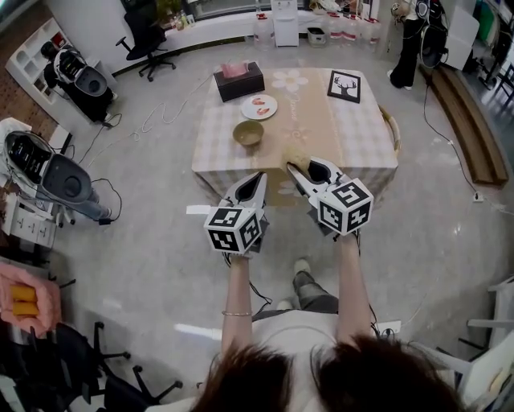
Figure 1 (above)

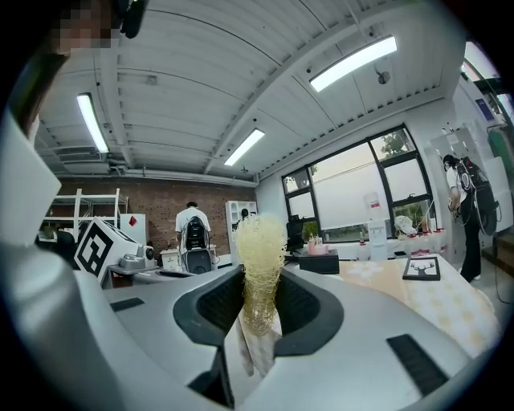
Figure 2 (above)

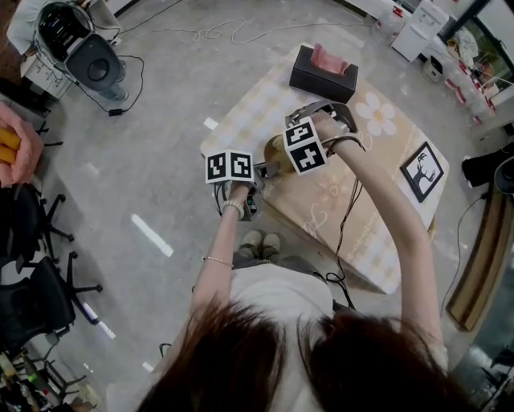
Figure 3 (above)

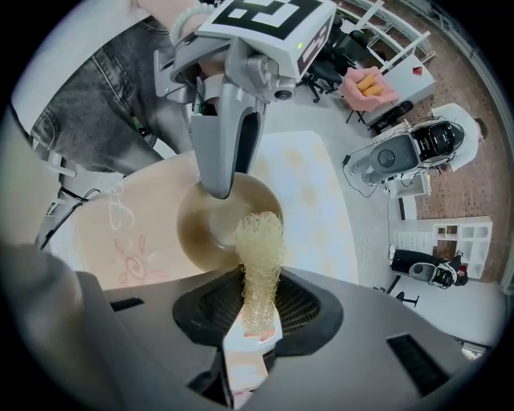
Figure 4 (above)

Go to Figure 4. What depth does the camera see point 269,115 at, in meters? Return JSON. {"value_m": 1.22}
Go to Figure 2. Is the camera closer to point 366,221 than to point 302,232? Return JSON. {"value": true}
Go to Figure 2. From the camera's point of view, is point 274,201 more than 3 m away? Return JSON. {"value": true}
